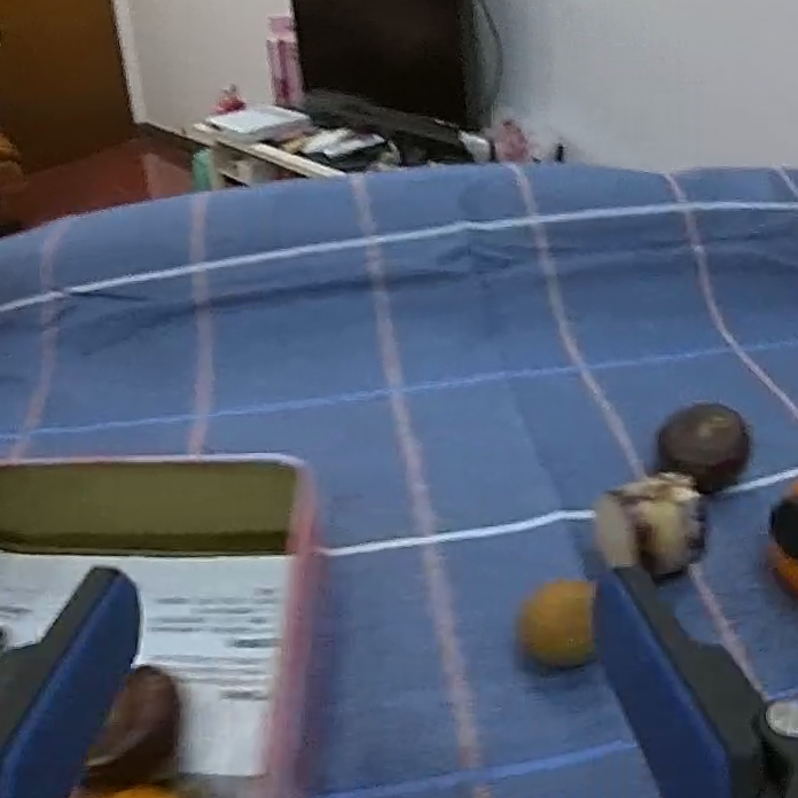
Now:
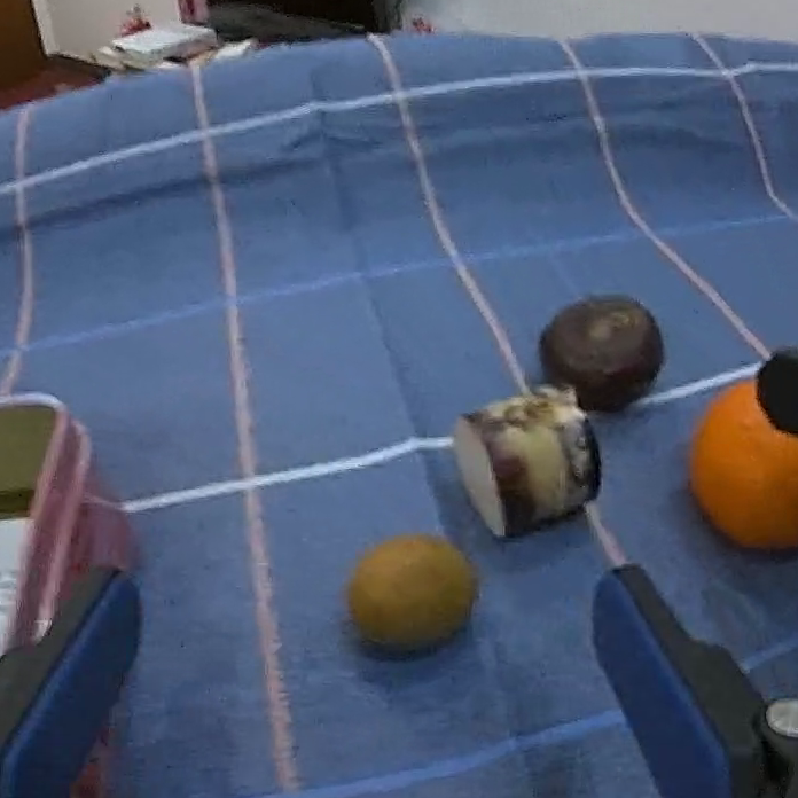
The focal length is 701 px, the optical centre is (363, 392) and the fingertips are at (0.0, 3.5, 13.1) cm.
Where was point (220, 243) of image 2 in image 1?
[383, 339]
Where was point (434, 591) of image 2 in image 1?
[584, 623]
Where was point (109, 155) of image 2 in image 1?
[282, 251]
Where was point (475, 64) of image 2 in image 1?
[596, 194]
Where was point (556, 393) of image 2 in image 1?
[677, 478]
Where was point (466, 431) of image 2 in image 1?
[608, 504]
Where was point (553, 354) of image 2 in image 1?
[666, 448]
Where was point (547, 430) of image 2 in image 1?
[670, 505]
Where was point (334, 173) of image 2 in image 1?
[480, 285]
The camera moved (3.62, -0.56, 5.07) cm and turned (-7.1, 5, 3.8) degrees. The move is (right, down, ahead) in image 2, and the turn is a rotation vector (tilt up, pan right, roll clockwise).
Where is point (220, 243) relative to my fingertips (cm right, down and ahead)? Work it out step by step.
In image 1: (383, 339)
Lens distortion: small
Without the rotation = (383, 339) rotated by (7.1, -5, -3.8) degrees = (315, 251)
Parallax in x = 315 - 220 = 95 px
Pixels from centre = 315 - 363 = -48 px
Depth = (focal length · move right - pixels from centre · move ahead) / parallax = (701 · 3.62 - (-48) · 5.07) / 95 = (2537.62 - (-243.36)) / 95 = 2780.98 / 95 = 29.3 cm
Right of the camera ≈ -6.2 cm
Down from the camera ≈ -6.4 cm
Offset = (right, down, depth) - fingertips = (-6.2, -6.4, 29.3) - (0.0, 3.5, 13.1) = (-6.2, -9.9, 16.2) cm
Is that point where the fingertips would close? no
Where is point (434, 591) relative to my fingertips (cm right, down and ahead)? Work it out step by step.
In image 1: (584, 623)
Lens distortion: too large to triangulate
Depth by eye ≈ 14.7 cm
Right of the camera = (x - centre x) · depth / focal length = (434 - 363) · 14.7 / 701 = 1.5 cm
Down from the camera = (y - centre y) · depth / focal length = (591 - 392) · 14.7 / 701 = 4.2 cm
Offset = (right, down, depth) - fingertips = (1.5, 4.2, 14.7) - (0.0, 3.5, 13.1) = (1.5, 0.7, 1.6) cm
Is that point where the fingertips would close? maybe
